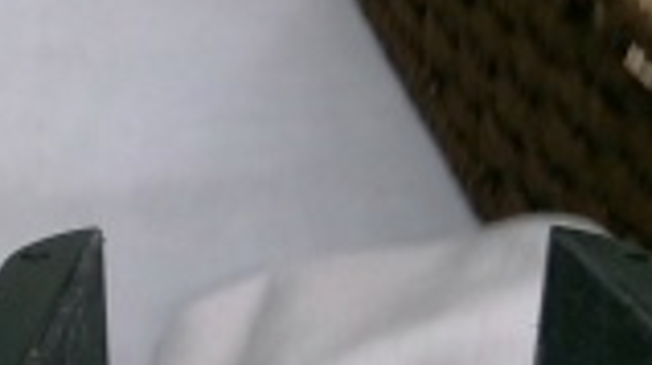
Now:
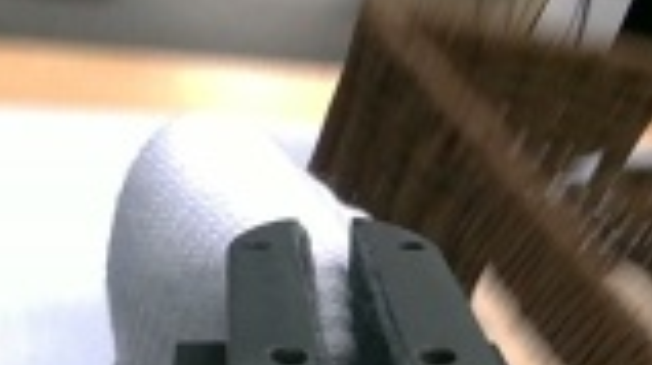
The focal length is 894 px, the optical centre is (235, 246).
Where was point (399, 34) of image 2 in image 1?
out of view
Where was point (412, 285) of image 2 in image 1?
on the gripper
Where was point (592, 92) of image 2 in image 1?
out of view
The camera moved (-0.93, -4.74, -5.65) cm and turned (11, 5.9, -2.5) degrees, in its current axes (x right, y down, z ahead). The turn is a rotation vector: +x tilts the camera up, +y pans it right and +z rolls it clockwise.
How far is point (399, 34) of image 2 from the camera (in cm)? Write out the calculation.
Same point in image 1: out of view, so can't triangulate
Depth by eye ~ 28.1 cm
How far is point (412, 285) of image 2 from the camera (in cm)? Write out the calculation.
Same point in image 1: it moves with the camera, so can't triangulate
Depth by eye ~ 9.3 cm
